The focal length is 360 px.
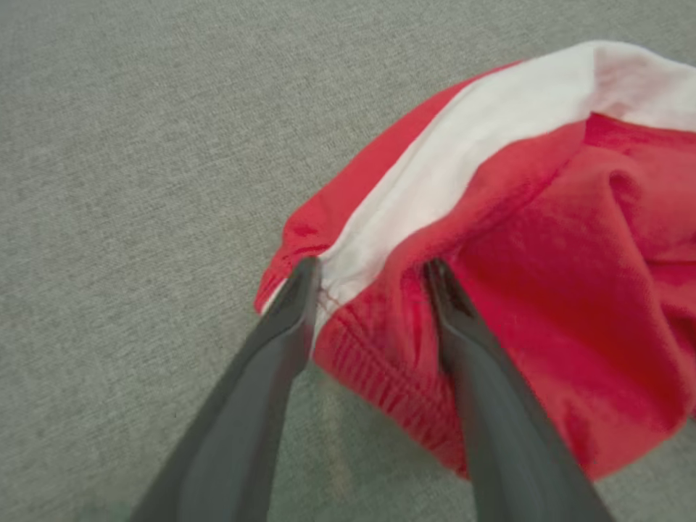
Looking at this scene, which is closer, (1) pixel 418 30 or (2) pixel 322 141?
(2) pixel 322 141

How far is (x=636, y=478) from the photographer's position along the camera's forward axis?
10.7 centimetres

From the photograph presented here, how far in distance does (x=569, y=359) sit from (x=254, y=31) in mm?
181

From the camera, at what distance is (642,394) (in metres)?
0.077

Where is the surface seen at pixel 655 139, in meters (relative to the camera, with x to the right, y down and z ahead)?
(0.121, -0.048, 0.130)

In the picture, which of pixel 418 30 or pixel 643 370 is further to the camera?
pixel 418 30

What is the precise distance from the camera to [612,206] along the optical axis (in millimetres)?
73

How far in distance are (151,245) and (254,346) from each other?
0.072 m

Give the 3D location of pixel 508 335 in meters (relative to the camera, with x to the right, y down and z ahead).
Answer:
(0.043, 0.020, 0.093)

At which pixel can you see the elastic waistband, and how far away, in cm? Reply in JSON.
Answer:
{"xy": [375, 384], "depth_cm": 9.1}

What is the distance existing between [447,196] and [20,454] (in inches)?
5.59

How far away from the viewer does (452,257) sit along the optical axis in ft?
0.332

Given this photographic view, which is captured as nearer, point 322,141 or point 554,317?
point 554,317

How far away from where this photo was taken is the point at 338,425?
0.108 meters

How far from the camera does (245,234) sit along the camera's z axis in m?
0.125

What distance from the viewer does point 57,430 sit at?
104mm

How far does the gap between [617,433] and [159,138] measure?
0.564ft

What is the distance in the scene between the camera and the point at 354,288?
99 millimetres
